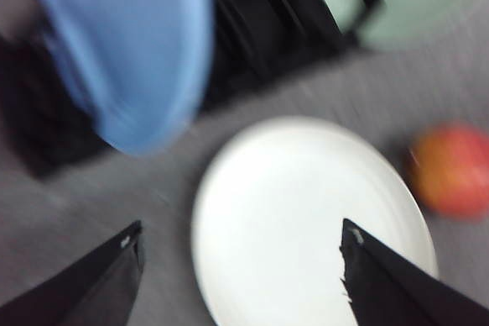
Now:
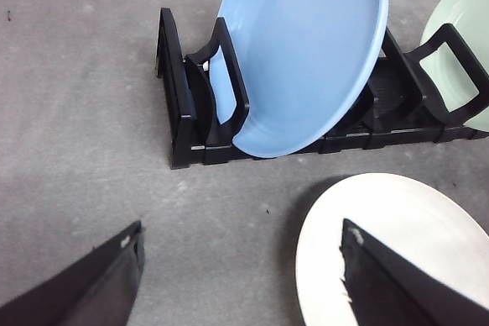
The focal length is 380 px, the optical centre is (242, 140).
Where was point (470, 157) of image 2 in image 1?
[370, 77]
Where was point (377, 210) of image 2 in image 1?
[279, 165]
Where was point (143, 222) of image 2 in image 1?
[17, 251]
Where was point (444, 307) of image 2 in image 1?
on the gripper
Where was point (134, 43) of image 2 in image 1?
out of view
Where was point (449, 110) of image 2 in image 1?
[343, 32]
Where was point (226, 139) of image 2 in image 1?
[91, 135]
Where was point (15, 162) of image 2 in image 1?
out of view
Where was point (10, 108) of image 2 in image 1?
out of view
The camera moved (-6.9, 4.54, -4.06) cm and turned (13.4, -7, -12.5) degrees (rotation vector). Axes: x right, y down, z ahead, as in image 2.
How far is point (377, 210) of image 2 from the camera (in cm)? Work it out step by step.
Same point in image 1: (279, 165)
Lens distortion: small
With the camera's turn undone = (279, 165) rotated by (-13.4, 7, 12.5) degrees = (313, 272)
Disparity in x = 313 − 377 = -64 px
Pixels from centre = 313 − 242 = 71 px
Depth = (focal length × move right − pixels from centre × move ahead) / disparity = (380 × (-6.9) − 71 × (-4.06)) / (-64) = (-2622 − (-288.26)) / (-64) = -2333.74 / (-64) = 36.5 cm
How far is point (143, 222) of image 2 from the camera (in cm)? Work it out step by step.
Same point in image 1: (17, 251)
Lens distortion: small
With the camera's turn undone = (17, 251) rotated by (-13.4, 7, 12.5) degrees = (32, 294)
Disparity in x = 32 − 143 = -111 px
Pixels from centre = 32 − 242 = -210 px
Depth = (focal length × move right − pixels from centre × move ahead) / disparity = (380 × (-6.9) − (-210) × (-4.06)) / (-111) = (-2622 − 852.6) / (-111) = -3474.6 / (-111) = 31.3 cm
